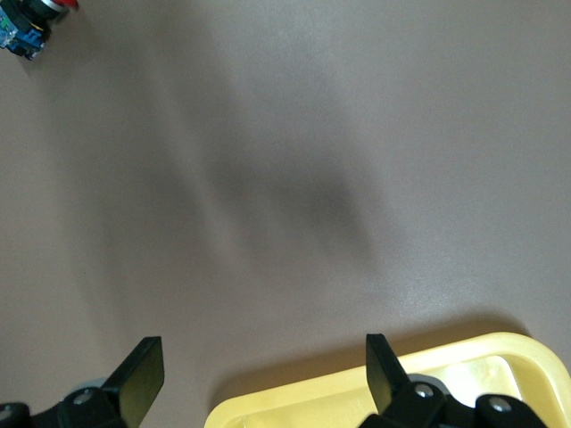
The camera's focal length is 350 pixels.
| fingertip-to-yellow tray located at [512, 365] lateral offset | right by 17cm |
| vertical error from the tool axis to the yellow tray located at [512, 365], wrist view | down by 6cm |
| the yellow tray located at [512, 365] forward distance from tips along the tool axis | 7cm |
